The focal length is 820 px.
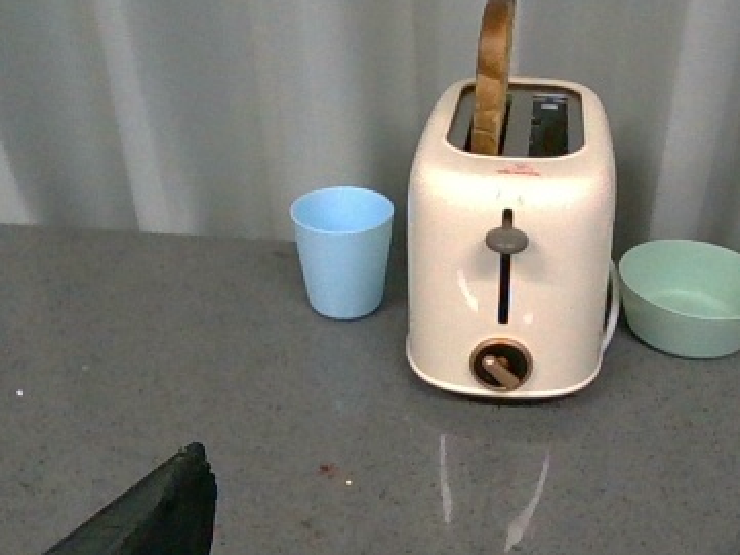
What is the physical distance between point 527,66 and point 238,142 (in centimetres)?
26.9

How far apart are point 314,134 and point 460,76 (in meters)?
0.131

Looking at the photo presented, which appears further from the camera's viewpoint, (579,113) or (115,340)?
(115,340)

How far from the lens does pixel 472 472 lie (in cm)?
50.2

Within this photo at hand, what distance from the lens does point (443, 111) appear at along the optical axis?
56.4 centimetres

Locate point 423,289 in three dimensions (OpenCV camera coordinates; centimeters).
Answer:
(3.5, 0.8, 52.3)

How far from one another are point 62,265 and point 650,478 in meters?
0.543

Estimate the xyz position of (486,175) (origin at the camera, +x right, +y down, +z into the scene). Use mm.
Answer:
(69, -60, 478)

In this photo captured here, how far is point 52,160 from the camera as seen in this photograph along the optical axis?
81.2 cm

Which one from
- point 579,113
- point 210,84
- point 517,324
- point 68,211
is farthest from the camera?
point 68,211

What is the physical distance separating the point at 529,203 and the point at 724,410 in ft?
0.711

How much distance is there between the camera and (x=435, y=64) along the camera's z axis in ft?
2.249

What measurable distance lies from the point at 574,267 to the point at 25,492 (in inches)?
13.94

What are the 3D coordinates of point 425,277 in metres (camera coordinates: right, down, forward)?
(0.036, 0.000, 0.516)

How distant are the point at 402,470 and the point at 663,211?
0.348 meters

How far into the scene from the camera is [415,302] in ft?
1.773

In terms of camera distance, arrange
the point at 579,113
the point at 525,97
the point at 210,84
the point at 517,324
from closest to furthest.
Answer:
the point at 517,324
the point at 579,113
the point at 525,97
the point at 210,84

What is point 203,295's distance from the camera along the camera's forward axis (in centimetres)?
70.9

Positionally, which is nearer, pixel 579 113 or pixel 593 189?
pixel 593 189

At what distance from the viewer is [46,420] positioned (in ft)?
1.868

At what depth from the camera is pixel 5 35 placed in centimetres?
74.4

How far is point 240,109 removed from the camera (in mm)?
744

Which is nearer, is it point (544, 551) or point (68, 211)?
point (544, 551)
